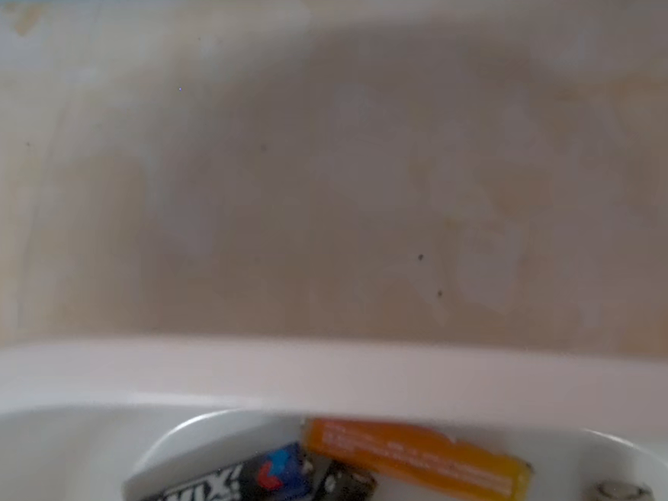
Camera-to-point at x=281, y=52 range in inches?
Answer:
4.4in
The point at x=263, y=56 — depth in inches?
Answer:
4.4in
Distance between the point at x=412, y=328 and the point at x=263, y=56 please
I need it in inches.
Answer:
2.4in
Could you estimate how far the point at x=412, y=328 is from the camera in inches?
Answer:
4.2in
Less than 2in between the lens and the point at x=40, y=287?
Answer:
no
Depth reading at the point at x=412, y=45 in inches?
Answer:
4.4in
